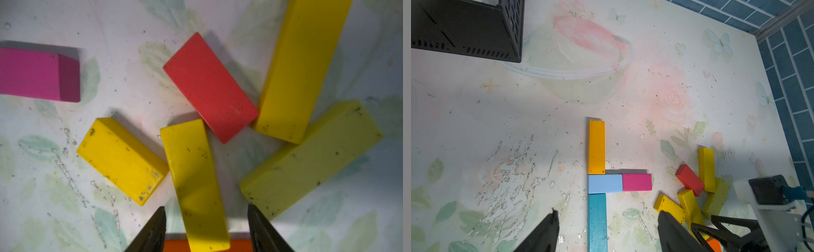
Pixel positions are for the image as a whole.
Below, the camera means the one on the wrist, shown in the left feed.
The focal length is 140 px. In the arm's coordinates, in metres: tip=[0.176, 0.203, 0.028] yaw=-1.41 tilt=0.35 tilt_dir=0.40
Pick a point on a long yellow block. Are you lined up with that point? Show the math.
Long yellow block: at (194, 181)
Spot straight below the gripper: (203, 206)
Error right in the picture ≈ -0.007 m
Error up in the picture ≈ 0.017 m
Picture right, in the arm's axes = (cos(yaw), sin(yaw)) = (cos(-1.41), sin(-1.41)) = (0.160, -0.987)
Picture up, in the arm's axes = (-sin(yaw), cos(yaw)) = (0.987, 0.160)
Move = error right * picture right + error up * picture up = -0.007 * (0.160, -0.987) + 0.017 * (0.987, 0.160) = (0.016, 0.010) m
New position = tip + move = (0.176, 0.203) + (0.016, 0.010) = (0.192, 0.213) m
Length of the move = sqrt(0.016^2 + 0.010^2) = 0.019 m
Lined up (within 0.02 m)? 0.019 < 0.02, so yes
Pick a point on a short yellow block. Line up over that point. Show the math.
Short yellow block: at (122, 160)
Spot straight below the gripper: (203, 206)
Error right in the picture ≈ -0.057 m
Error up in the picture ≈ 0.030 m
Picture right, in the arm's axes = (cos(yaw), sin(yaw)) = (cos(-1.41), sin(-1.41)) = (0.160, -0.987)
Picture up, in the arm's axes = (-sin(yaw), cos(yaw)) = (0.987, 0.160)
Move = error right * picture right + error up * picture up = -0.057 * (0.160, -0.987) + 0.030 * (0.987, 0.160) = (0.020, 0.061) m
New position = tip + move = (0.176, 0.203) + (0.020, 0.061) = (0.196, 0.264) m
Length of the move = sqrt(0.020^2 + 0.061^2) = 0.064 m
Lined up before the move (within 0.02 m)? 0.064 >= 0.02, so no
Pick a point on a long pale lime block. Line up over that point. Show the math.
Long pale lime block: at (310, 157)
Spot straight below the gripper: (203, 206)
Error right in the picture ≈ 0.067 m
Error up in the picture ≈ 0.036 m
Picture right, in the arm's axes = (cos(yaw), sin(yaw)) = (cos(-1.41), sin(-1.41)) = (0.160, -0.987)
Picture up, in the arm's axes = (-sin(yaw), cos(yaw)) = (0.987, 0.160)
Move = error right * picture right + error up * picture up = 0.067 * (0.160, -0.987) + 0.036 * (0.987, 0.160) = (0.046, -0.060) m
New position = tip + move = (0.176, 0.203) + (0.046, -0.060) = (0.222, 0.143) m
Length of the move = sqrt(0.046^2 + (-0.060)^2) = 0.076 m
Lined up before the move (within 0.02 m)? 0.076 >= 0.02, so no
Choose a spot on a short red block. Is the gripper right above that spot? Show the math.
Short red block: at (210, 87)
Spot straight below the gripper: (203, 206)
Error right in the picture ≈ 0.003 m
Error up in the picture ≈ 0.075 m
Picture right, in the arm's axes = (cos(yaw), sin(yaw)) = (cos(-1.41), sin(-1.41)) = (0.160, -0.987)
Picture up, in the arm's axes = (-sin(yaw), cos(yaw)) = (0.987, 0.160)
Move = error right * picture right + error up * picture up = 0.003 * (0.160, -0.987) + 0.075 * (0.987, 0.160) = (0.075, 0.009) m
New position = tip + move = (0.176, 0.203) + (0.075, 0.009) = (0.251, 0.212) m
Length of the move = sqrt(0.075^2 + 0.009^2) = 0.076 m
Lined up (within 0.02 m)? 0.076 >= 0.02, so no
